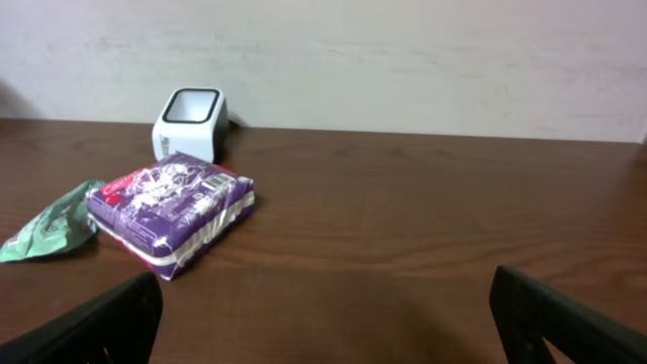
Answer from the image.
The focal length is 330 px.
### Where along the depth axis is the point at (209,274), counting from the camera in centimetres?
It's about 31.0 cm away.

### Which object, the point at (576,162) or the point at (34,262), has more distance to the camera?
The point at (576,162) lies farther out.

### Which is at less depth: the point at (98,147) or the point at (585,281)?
The point at (585,281) is closer to the camera.

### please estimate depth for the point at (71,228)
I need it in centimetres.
Roughly 31.1 cm.

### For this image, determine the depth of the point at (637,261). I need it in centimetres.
It's 33.4 cm away.

